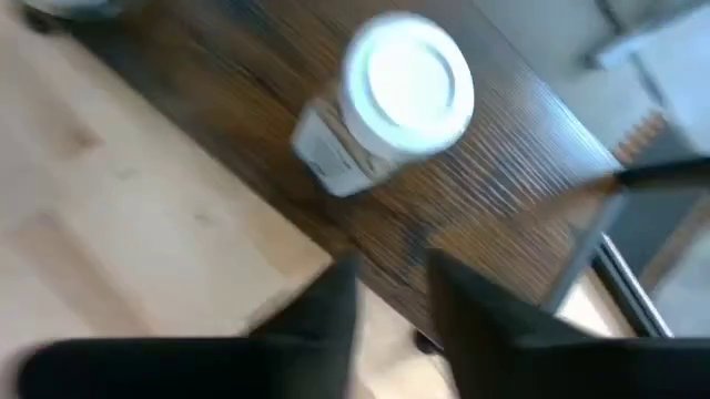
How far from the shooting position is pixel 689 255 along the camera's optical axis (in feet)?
5.37

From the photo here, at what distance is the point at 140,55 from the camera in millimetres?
194

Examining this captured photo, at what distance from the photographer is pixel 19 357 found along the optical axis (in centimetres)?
25.9

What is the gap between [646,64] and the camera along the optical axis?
1.62m

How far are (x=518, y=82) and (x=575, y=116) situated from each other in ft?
0.19

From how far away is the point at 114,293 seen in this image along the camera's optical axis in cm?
27.9

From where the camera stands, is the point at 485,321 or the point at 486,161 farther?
the point at 486,161

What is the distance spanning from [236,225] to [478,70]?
228mm

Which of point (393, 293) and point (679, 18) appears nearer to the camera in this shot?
point (393, 293)

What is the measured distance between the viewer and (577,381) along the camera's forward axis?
0.04m

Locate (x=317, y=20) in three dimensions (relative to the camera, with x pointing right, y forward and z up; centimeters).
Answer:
(-2.7, 22.4, 11.3)

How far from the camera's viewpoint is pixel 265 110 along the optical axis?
0.21 metres

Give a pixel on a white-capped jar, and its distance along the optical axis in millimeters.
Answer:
(391, 100), 115 millimeters

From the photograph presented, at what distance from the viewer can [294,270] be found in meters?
0.32

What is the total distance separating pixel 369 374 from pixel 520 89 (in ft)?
0.90

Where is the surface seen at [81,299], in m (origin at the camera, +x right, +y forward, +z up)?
(-0.214, 0.272, -0.075)

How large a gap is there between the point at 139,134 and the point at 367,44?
10.06 inches
